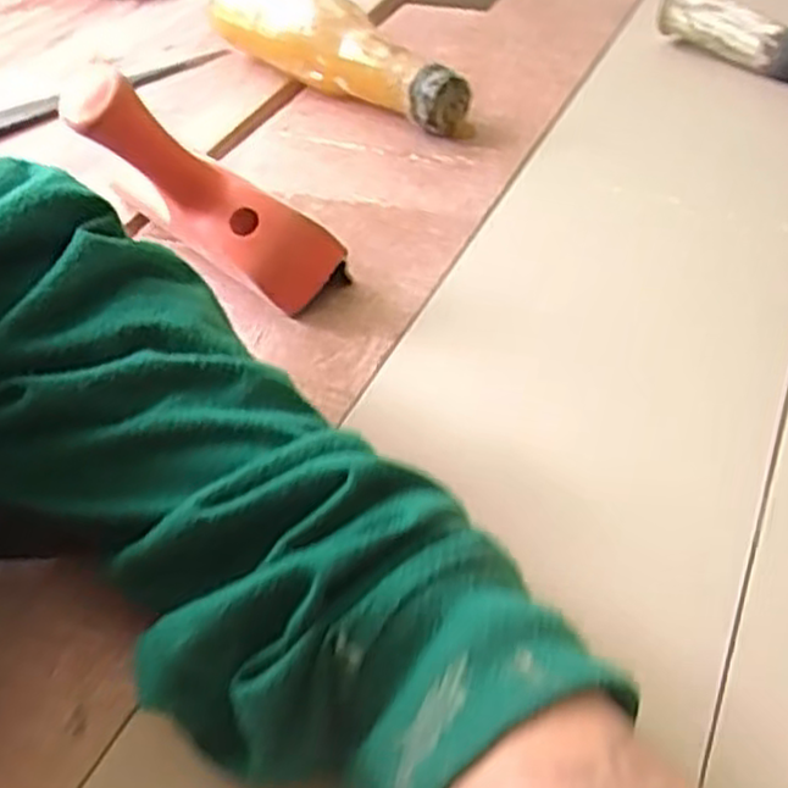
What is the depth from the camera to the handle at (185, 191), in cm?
33.2
